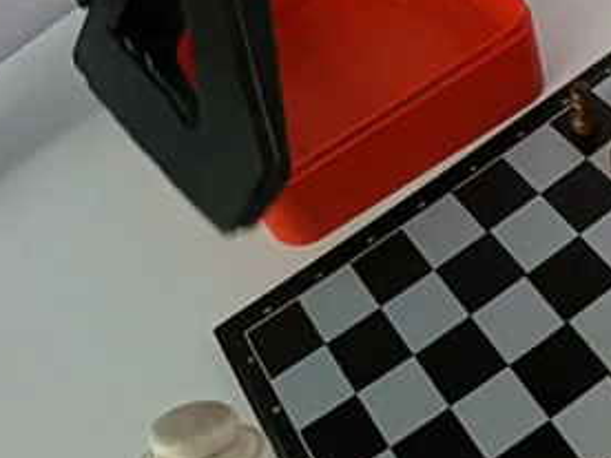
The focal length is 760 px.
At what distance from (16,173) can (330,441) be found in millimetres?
352

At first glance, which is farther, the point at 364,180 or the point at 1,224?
the point at 1,224

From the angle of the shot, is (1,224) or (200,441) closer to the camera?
(200,441)

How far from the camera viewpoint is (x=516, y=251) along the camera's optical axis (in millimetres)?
352

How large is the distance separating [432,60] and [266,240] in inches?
5.93

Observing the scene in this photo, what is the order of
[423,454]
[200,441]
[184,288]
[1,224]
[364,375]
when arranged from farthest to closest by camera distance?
[1,224] → [184,288] → [364,375] → [423,454] → [200,441]

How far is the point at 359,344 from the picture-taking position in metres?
0.36

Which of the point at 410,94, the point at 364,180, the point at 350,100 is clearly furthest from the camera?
the point at 350,100

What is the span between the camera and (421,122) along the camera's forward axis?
0.39 meters

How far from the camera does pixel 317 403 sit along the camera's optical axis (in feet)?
1.14

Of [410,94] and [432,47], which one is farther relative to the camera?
[432,47]

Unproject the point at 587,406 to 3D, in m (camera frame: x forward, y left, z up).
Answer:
(0.300, -0.119, -0.075)

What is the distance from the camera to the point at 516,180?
1.227 feet

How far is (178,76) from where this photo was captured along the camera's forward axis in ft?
0.45

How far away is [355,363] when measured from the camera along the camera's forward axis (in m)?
0.35

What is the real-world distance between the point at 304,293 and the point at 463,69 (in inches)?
5.50

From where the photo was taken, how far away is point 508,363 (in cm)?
32.5

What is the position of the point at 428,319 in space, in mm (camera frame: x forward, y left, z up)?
(352, -57, -42)

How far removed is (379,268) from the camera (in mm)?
376

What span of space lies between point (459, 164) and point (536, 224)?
0.189 feet

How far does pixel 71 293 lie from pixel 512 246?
0.27 metres

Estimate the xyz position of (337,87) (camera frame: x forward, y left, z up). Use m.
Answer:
(0.475, -0.021, 0.089)

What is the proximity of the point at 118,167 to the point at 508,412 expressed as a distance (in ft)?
1.05
